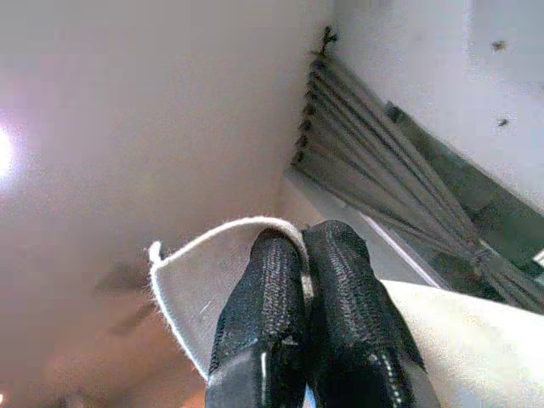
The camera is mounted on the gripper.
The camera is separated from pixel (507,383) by 9.1 centimetres.
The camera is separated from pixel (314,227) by 9.2 centimetres.
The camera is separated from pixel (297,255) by 8.0 centimetres.
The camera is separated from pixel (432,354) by 9.1 centimetres.
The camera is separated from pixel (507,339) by 10.1 centimetres.
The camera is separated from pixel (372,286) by 6.6 centimetres.
